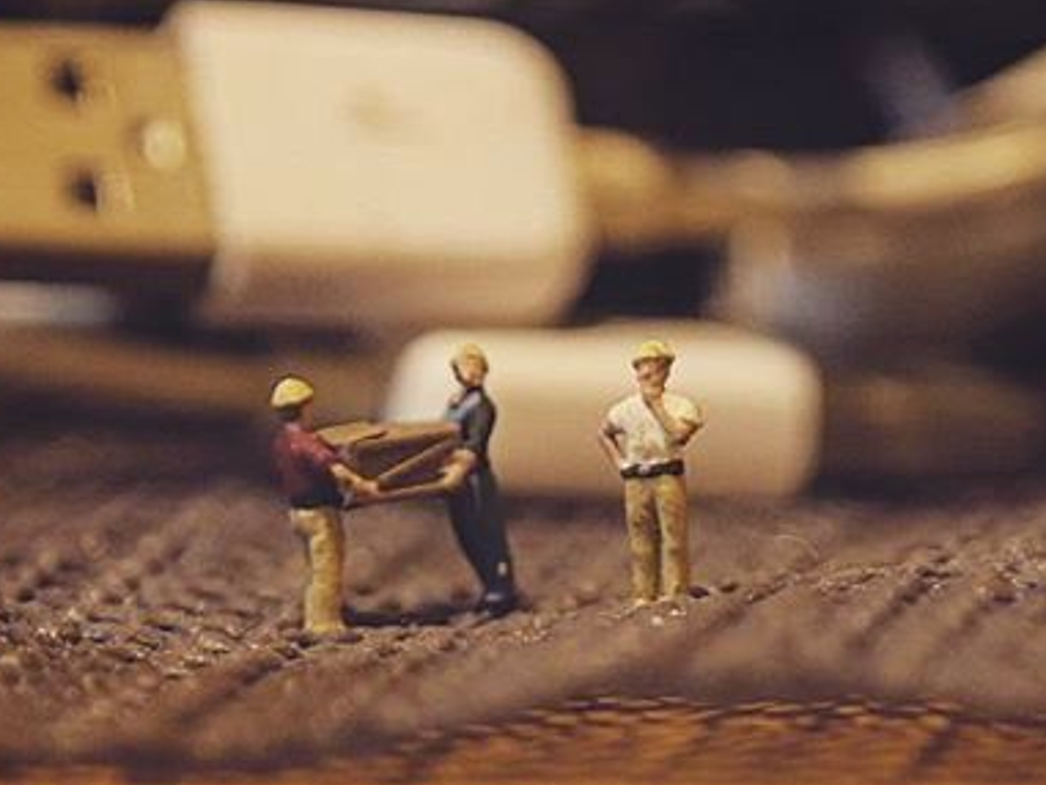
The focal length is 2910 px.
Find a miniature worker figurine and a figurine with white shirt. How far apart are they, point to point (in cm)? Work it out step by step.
Miniature worker figurine: at (479, 487), depth ~ 11.1 cm
Figurine with white shirt: at (654, 473), depth ~ 11.0 cm
Difference across the image ~ 0.7 cm
Depth difference = 11.1 - 11.0 = 0.1 cm
Total distance = sqrt(difference across the image**2 + depth difference**2) = sqrt(0.7**2 + 0.1**2) = 0.7 cm
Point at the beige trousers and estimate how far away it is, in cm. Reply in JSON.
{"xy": [657, 536], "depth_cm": 11.0}
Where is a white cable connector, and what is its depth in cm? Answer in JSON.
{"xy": [262, 166], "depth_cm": 12.8}
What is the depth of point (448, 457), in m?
0.11
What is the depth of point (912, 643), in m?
0.10
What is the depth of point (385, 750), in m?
0.10
